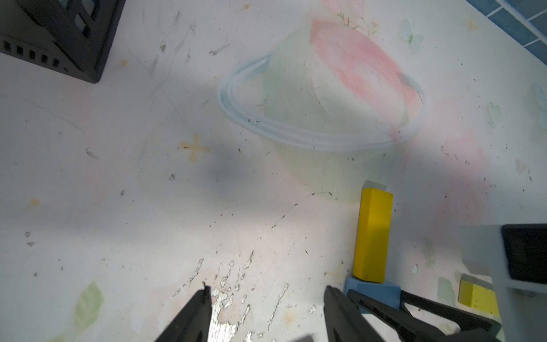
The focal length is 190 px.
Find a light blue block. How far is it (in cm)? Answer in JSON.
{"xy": [384, 292], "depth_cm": 19.2}
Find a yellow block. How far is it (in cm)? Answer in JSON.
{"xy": [377, 200], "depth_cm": 20.6}
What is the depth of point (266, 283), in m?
0.178
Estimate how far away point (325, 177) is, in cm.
20.4
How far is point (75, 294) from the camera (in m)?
0.137
